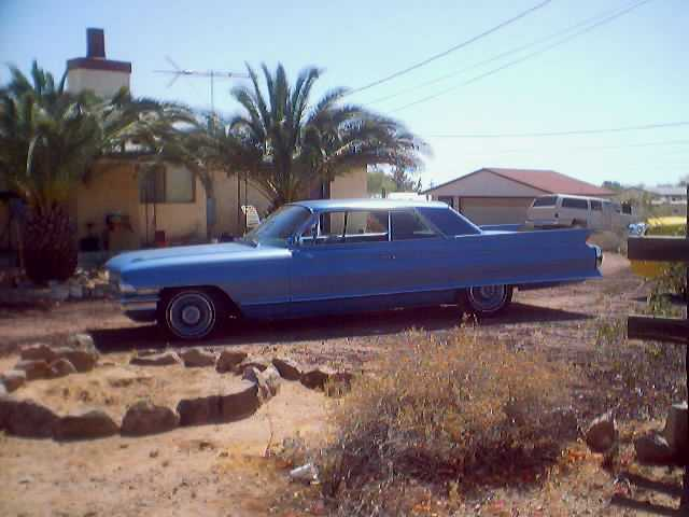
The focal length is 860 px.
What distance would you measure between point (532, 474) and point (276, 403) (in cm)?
208

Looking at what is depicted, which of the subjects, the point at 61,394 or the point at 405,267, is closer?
the point at 61,394

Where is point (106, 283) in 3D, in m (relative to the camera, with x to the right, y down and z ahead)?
(-3.66, 0.39, 13.13)

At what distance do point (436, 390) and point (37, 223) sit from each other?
1002 centimetres

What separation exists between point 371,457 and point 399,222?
5.48 meters

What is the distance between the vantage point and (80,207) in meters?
17.0

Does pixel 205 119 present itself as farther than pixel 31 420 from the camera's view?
Yes

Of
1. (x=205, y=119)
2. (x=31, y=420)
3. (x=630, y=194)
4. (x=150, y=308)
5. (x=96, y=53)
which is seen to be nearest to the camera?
(x=31, y=420)

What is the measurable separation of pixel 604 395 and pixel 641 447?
3.62 ft

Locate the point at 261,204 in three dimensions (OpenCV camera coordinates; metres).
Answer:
(-2.44, -1.59, 25.03)

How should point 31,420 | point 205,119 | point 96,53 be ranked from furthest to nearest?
1. point 96,53
2. point 205,119
3. point 31,420

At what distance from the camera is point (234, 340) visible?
29.5 feet

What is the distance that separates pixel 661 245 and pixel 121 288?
18.4ft

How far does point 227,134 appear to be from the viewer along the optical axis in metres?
15.6

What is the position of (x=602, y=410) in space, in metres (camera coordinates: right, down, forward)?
(1.75, 1.03, 5.81)

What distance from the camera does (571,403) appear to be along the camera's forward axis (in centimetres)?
552

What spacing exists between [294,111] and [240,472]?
11.5 m

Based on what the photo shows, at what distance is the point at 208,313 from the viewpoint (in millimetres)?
8969

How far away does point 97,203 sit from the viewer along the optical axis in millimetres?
17250

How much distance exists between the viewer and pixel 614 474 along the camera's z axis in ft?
16.0

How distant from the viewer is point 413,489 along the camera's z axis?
14.7 ft

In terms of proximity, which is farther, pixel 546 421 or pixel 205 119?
pixel 205 119

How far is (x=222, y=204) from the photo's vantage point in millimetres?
22250
